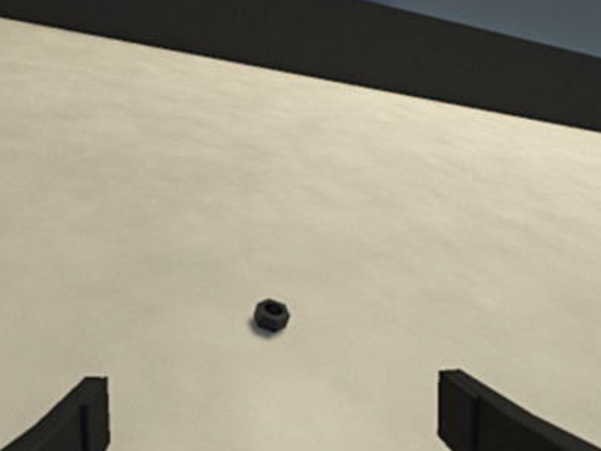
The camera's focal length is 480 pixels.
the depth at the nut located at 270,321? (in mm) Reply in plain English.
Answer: Maybe 239 mm.
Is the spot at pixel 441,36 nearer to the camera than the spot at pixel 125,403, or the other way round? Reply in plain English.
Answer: The spot at pixel 125,403, I think.
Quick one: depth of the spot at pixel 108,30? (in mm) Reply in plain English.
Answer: About 823 mm.
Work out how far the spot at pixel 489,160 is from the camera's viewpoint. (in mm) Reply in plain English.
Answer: Its depth is about 710 mm.
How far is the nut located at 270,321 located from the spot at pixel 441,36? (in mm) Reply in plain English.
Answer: Roughly 932 mm in a straight line.
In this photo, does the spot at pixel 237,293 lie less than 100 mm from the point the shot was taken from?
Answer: no
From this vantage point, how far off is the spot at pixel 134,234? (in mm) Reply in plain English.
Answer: About 287 mm from the camera.
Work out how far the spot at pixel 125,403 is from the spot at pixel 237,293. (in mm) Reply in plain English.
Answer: 98 mm
